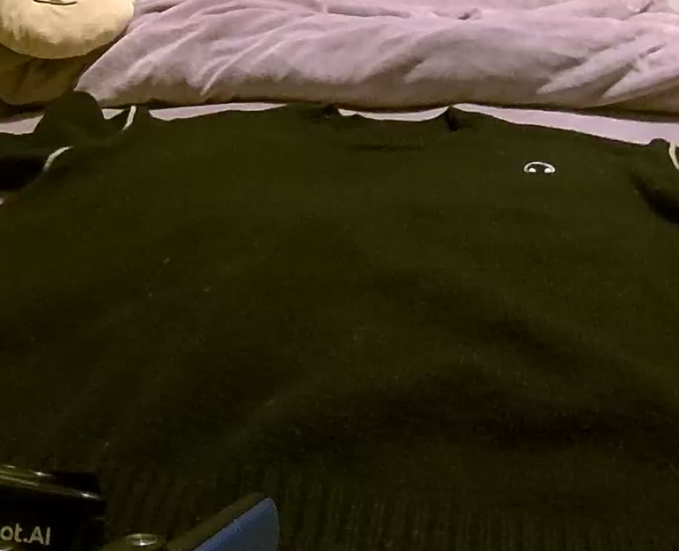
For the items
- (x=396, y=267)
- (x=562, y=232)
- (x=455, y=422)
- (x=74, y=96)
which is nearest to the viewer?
(x=455, y=422)

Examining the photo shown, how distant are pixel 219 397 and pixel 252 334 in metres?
0.043

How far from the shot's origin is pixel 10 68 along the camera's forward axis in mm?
851

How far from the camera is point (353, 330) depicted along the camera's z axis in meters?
0.310

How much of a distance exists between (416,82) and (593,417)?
2.079 ft

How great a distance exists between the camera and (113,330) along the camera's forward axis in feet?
1.084

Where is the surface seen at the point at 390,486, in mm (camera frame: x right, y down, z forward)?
(17, 78, 234)

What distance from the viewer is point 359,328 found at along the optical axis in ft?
1.022

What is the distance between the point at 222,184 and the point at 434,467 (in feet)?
1.090

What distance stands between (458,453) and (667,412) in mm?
94

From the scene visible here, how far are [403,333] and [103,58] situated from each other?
76.6 cm

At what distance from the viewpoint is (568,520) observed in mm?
213

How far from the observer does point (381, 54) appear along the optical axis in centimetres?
81.6

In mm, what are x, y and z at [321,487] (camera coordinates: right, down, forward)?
(-8, 77, 235)

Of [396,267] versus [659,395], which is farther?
[396,267]

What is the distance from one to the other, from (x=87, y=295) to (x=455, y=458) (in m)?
0.233

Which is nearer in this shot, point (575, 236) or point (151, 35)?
point (575, 236)

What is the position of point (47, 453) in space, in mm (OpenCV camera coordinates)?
(-129, 72, 258)

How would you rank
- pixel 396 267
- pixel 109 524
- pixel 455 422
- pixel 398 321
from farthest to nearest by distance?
pixel 396 267 → pixel 398 321 → pixel 455 422 → pixel 109 524

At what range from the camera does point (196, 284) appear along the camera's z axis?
36.1 centimetres

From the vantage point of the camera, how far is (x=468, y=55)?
31.40 inches

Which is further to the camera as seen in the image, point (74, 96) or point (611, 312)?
point (74, 96)

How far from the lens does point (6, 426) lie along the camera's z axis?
27.5 cm
